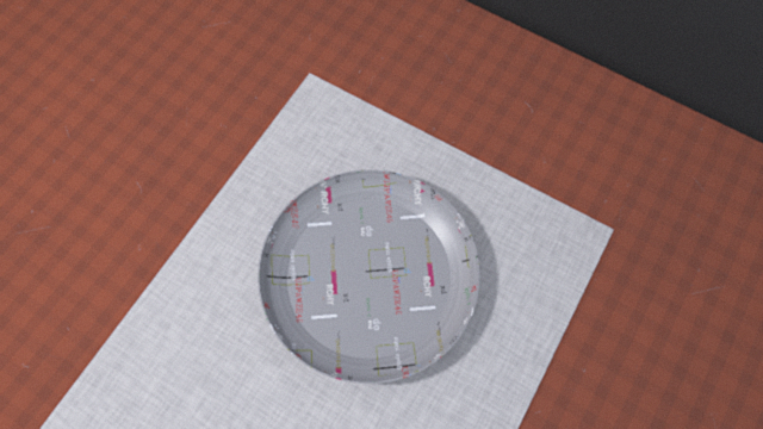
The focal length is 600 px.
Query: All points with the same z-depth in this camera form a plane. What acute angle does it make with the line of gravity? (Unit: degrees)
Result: 68
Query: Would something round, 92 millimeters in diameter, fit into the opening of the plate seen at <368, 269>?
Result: yes
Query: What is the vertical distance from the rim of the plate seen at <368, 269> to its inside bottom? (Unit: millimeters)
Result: 18
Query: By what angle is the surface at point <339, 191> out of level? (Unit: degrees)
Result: 35
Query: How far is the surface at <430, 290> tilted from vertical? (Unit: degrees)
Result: 90
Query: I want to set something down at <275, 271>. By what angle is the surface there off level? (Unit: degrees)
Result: 33
